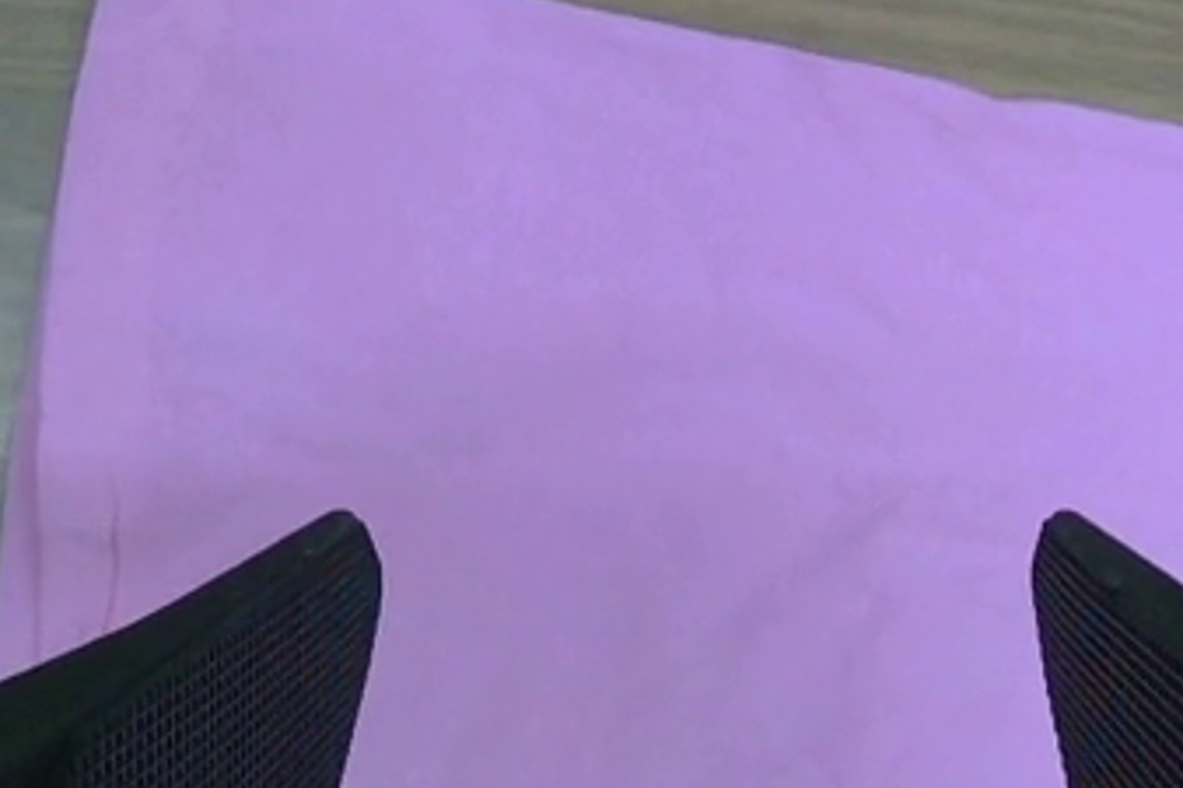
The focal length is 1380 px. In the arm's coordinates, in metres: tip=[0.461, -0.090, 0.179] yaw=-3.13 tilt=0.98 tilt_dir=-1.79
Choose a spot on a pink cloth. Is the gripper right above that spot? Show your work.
Pink cloth: at (701, 355)
Spot straight below the gripper: (499, 507)
Error right in the image ≈ 0.045 m
Error up in the image ≈ 0.033 m
Image right, in the arm's axes = (cos(yaw), sin(yaw)) = (cos(-3.13), sin(-3.13)) = (-1.000, -0.012)
Image up, in the arm's axes = (-sin(yaw), cos(yaw)) = (0.012, -1.000)
Move = error right · image right + error up · image up = 0.045 · (-1.000, -0.012) + 0.033 · (0.012, -1.000) = (-0.045, -0.034) m
Goal = tip + move = (0.461, -0.090) + (-0.045, -0.034) = (0.416, -0.124) m
Length of the move = √((-0.045)² + (-0.034)²) = 0.056 m
Lined up (within 0.02 m)? 0.056 ≥ 0.02, so no
